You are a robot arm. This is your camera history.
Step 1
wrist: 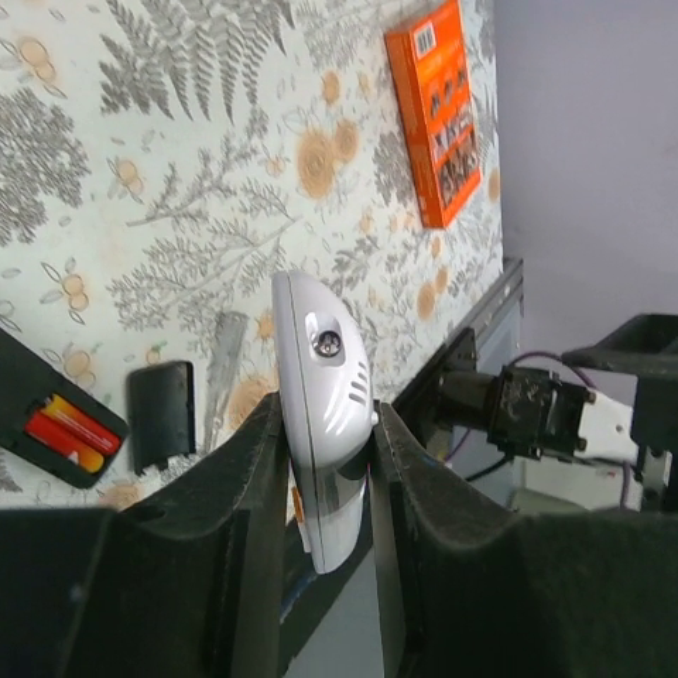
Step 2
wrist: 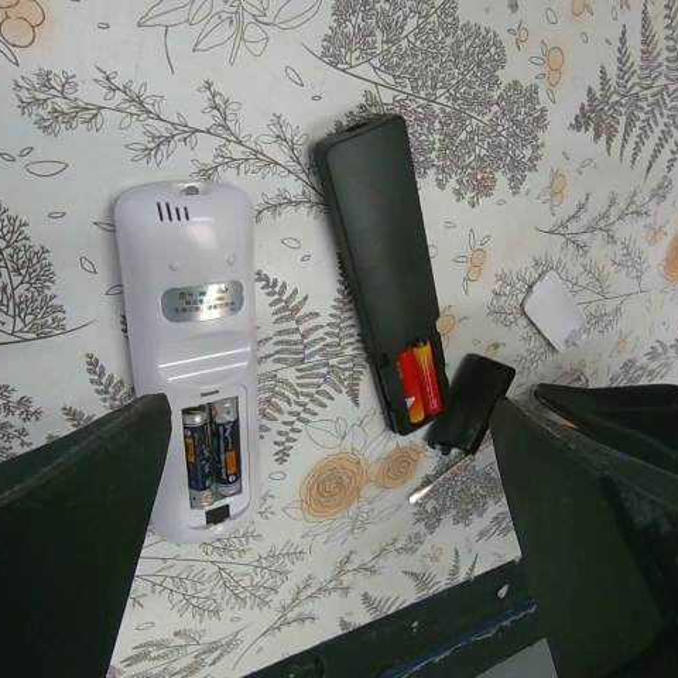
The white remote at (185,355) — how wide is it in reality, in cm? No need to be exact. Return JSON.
{"value_cm": 4}

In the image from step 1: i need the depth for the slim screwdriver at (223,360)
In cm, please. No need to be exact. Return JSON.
{"value_cm": 34}

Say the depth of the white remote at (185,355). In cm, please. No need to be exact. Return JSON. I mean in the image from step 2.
{"value_cm": 19}

